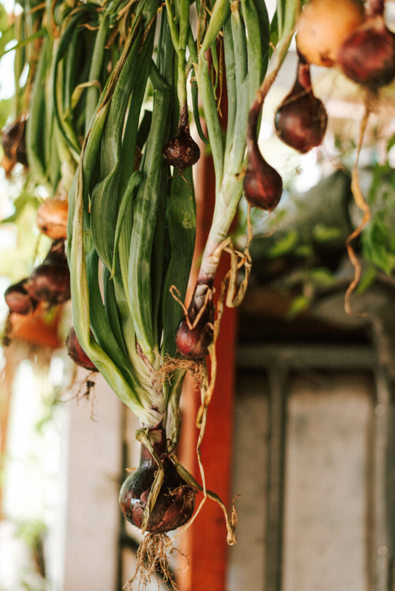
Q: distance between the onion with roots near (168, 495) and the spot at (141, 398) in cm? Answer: 8.7 centimeters
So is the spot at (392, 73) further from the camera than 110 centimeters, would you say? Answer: no
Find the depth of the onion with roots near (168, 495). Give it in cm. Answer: 63.8 centimeters
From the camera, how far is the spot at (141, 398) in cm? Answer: 66.2 centimeters
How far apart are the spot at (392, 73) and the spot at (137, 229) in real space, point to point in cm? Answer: 25.2 centimeters
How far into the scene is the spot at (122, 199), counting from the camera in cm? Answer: 67.3 centimeters
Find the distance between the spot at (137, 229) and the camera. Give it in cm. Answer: 66.0 centimeters
